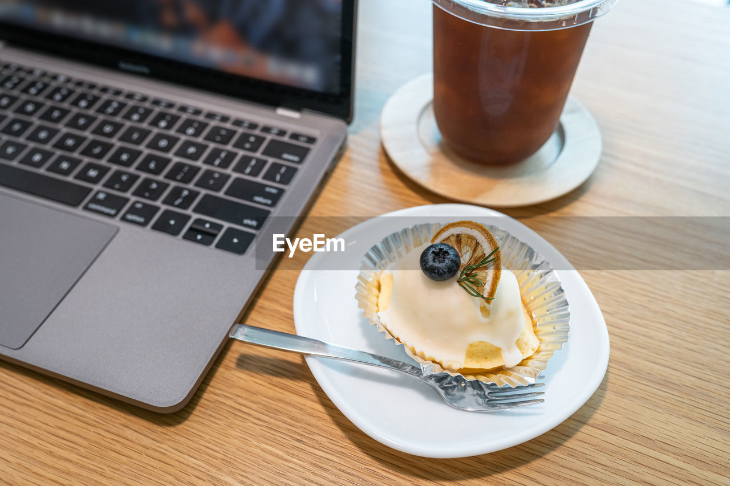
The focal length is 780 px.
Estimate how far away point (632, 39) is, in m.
0.632
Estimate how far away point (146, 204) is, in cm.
46.2
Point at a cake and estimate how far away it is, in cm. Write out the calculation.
Pixel: (457, 303)
Endpoints: (398, 259), (530, 355)
Span in pixels = sqrt((530 - 398)^2 + (355 - 259)^2) = 163 px
Physical span ≈ 8.1 cm
Distance = focal length * physical span / span in pixels = 780 * 8.1 / 163 = 38.8 cm
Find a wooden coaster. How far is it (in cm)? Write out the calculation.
Pixel: (483, 180)
Endpoints: (380, 137), (593, 169)
Span in pixels = sqrt((593 - 380)^2 + (169 - 137)^2) = 215 px
Physical span ≈ 13.8 cm
Distance = focal length * physical span / span in pixels = 780 * 13.8 / 215 = 50.1 cm
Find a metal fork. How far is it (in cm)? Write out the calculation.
Pixel: (438, 381)
Endpoints: (232, 328), (543, 400)
Span in pixels = sqrt((543 - 232)^2 + (400 - 328)^2) = 319 px
Physical span ≈ 15.6 cm
Distance = focal length * physical span / span in pixels = 780 * 15.6 / 319 = 38.1 cm
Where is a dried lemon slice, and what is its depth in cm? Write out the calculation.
Pixel: (474, 257)
Endpoints: (456, 221), (493, 298)
Span in pixels = sqrt((493 - 456)^2 + (298 - 221)^2) = 85 px
Physical span ≈ 4.2 cm
Distance = focal length * physical span / span in pixels = 780 * 4.2 / 85 = 38.5 cm
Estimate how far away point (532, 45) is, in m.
0.410
